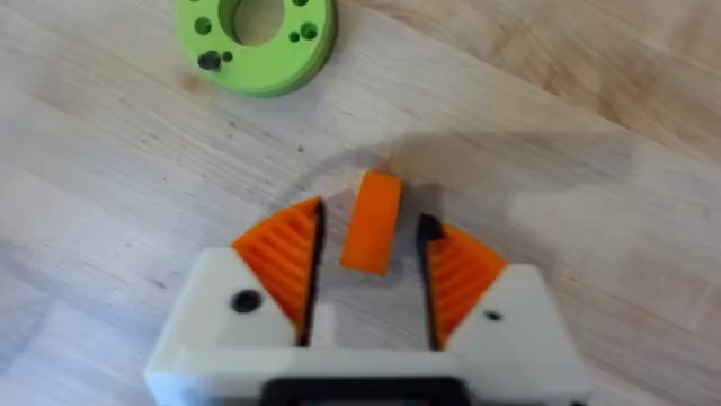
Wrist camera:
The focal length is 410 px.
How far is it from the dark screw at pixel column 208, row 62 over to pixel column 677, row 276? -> roughly 0.300 meters
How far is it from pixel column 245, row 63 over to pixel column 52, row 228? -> roughly 0.169 meters
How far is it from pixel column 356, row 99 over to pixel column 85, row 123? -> roughly 0.173 meters
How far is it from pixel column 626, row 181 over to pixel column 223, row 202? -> roughly 0.244 meters
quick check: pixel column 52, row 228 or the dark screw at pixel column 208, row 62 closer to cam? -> the dark screw at pixel column 208, row 62
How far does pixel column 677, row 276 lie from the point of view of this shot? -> roughly 0.245 meters
